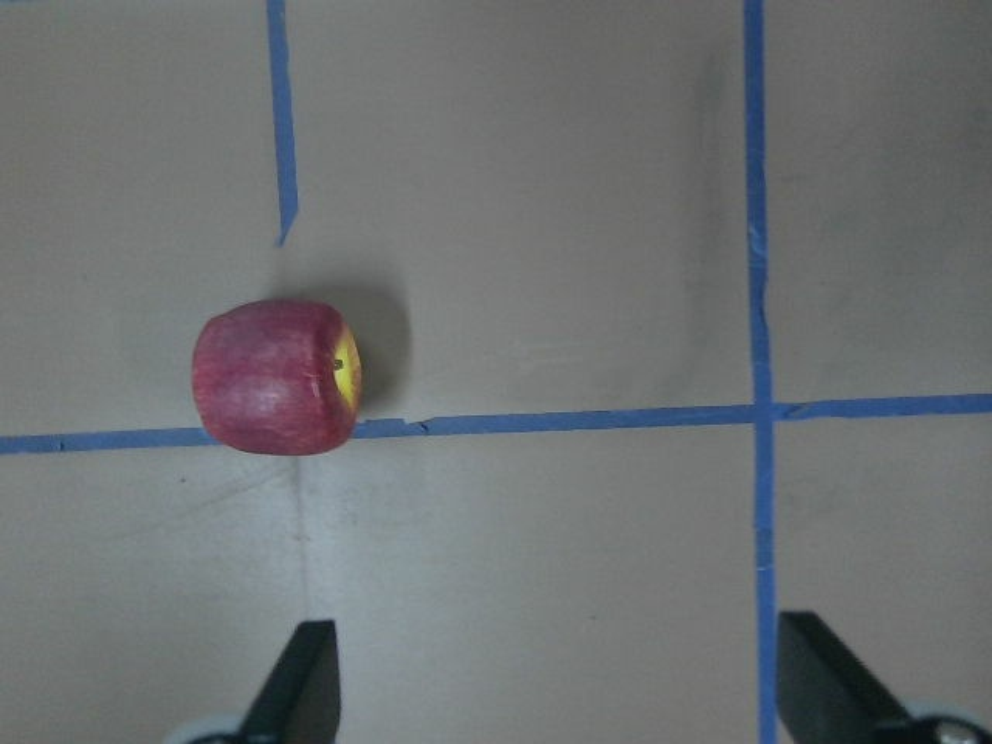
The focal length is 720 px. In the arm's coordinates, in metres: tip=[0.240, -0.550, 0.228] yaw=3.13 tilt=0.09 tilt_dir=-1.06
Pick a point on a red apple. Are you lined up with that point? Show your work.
Red apple: at (276, 368)
Where the gripper would land: (542, 465)
Gap right in the image: about -0.117 m
Gap up in the image: about 0.056 m
Image right, in the arm's axes = (cos(yaw), sin(yaw)) = (cos(3.13), sin(3.13)) = (-1.000, 0.012)
Image up, in the arm's axes = (-sin(yaw), cos(yaw)) = (-0.012, -1.000)
Move = gap right * image right + gap up * image up = -0.117 * (-1.000, 0.012) + 0.056 * (-0.012, -1.000) = (0.116, -0.057) m
Goal = tip + move = (0.240, -0.550) + (0.116, -0.057) = (0.356, -0.607) m
Distance to move = sqrt(0.116^2 + (-0.057)^2) = 0.129 m
Lined up (within 0.02 m)? 0.129 >= 0.02, so no
